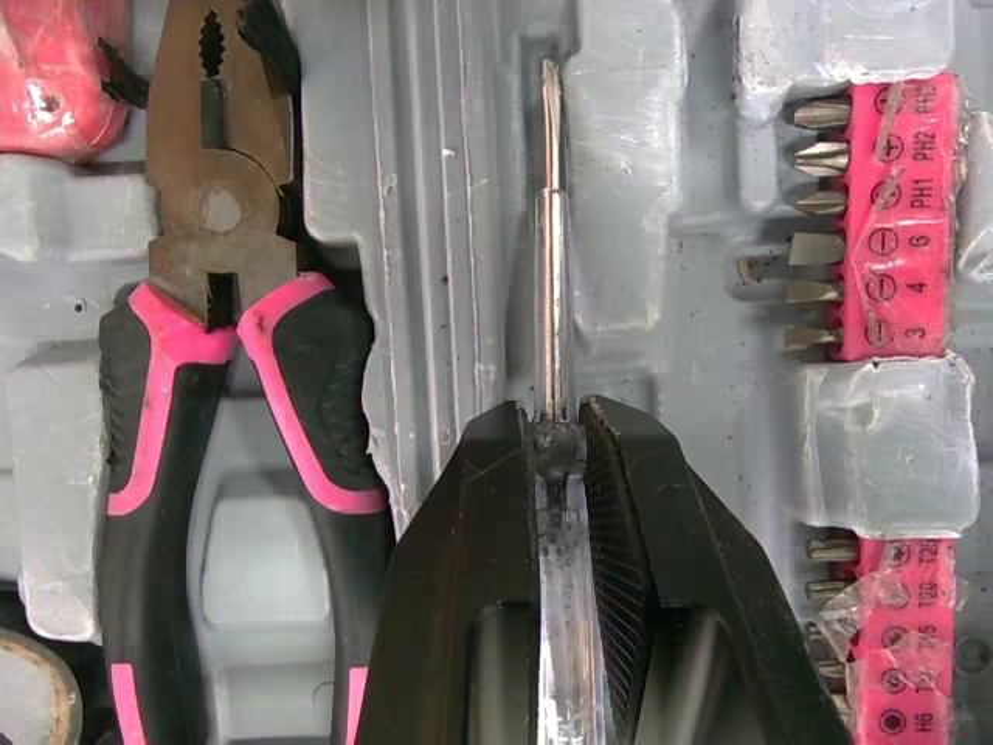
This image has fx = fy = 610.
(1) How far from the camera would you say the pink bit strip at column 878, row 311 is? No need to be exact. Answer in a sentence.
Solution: The z-distance from the camera to the pink bit strip at column 878, row 311 is 10 centimetres.
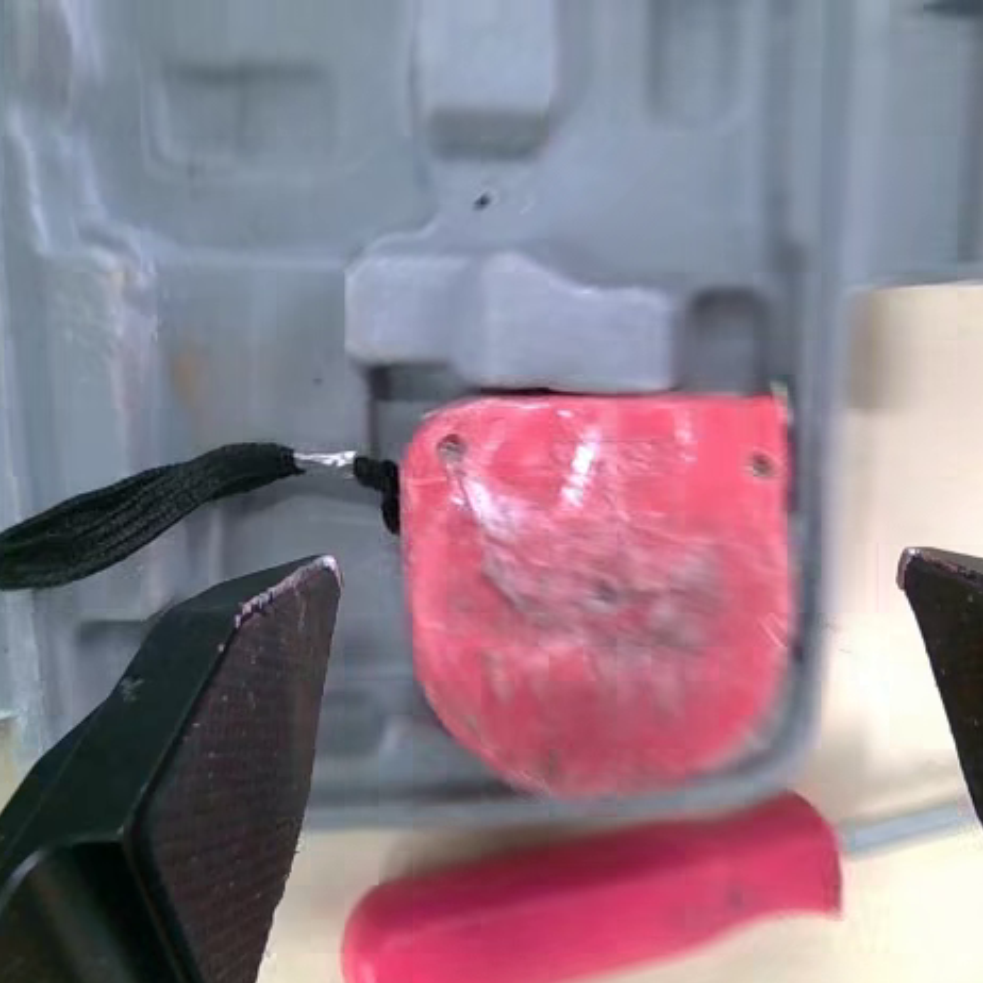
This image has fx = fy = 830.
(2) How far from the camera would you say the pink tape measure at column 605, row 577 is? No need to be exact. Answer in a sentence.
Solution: The z-distance from the camera to the pink tape measure at column 605, row 577 is 11 centimetres.
